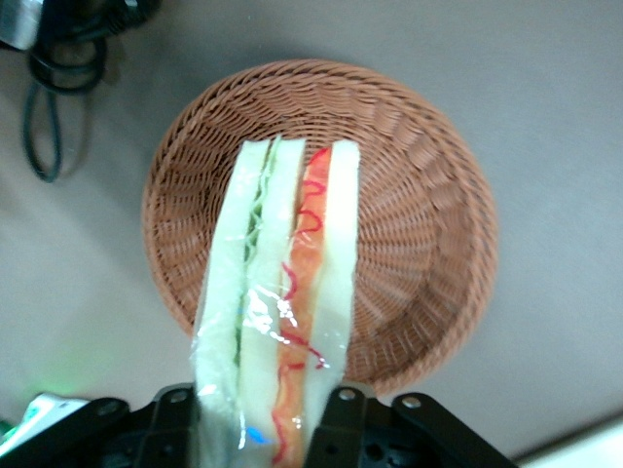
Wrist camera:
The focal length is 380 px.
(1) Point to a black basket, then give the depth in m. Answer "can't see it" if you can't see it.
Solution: can't see it
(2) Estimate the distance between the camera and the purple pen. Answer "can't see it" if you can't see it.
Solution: can't see it
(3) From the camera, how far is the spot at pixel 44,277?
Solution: The camera sees the spot at pixel 44,277 at a depth of 0.449 meters.
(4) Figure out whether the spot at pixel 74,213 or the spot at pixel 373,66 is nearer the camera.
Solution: Between the spot at pixel 373,66 and the spot at pixel 74,213, the one more in the foreground is the spot at pixel 373,66.
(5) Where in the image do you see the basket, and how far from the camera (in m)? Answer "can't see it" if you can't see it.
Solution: 409,223, 0.323 meters
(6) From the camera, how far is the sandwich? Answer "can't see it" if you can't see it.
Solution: Relative to the camera, the sandwich sits at a depth of 0.118 meters.
